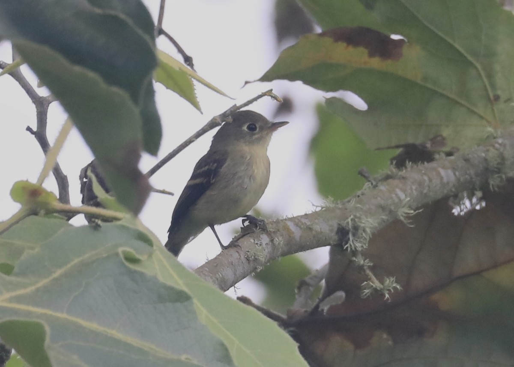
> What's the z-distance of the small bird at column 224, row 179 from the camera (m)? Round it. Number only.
0.58
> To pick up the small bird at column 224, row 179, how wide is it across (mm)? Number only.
46
